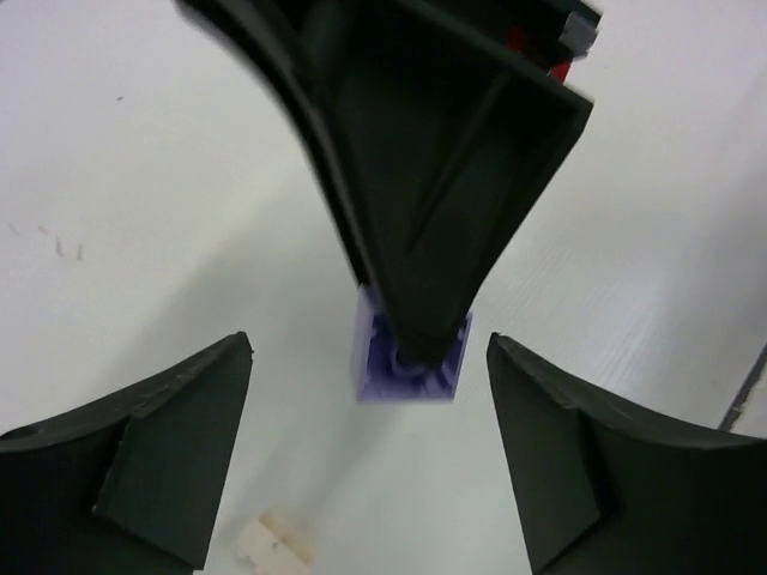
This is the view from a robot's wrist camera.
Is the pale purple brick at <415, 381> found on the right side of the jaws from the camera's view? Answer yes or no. yes
